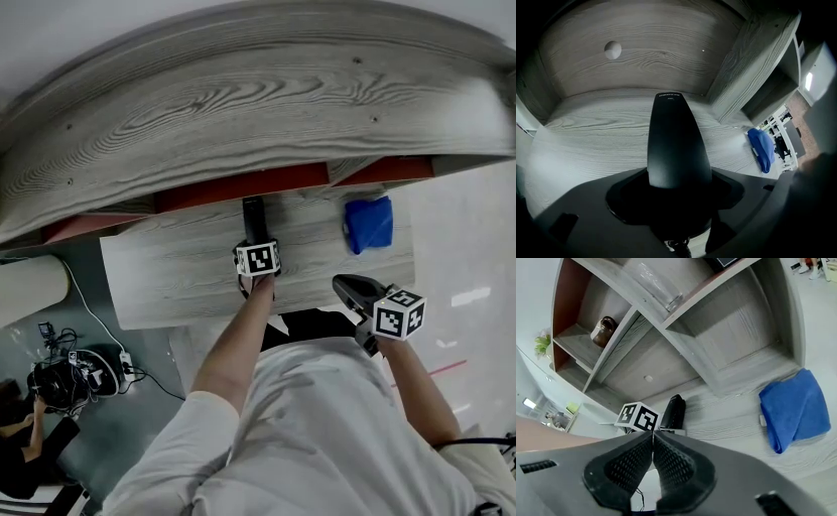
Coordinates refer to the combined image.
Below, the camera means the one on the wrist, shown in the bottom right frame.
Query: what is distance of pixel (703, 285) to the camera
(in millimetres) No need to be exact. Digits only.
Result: 164
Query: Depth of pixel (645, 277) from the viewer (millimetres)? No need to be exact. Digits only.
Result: 186
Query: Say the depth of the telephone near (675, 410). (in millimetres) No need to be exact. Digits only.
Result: 370
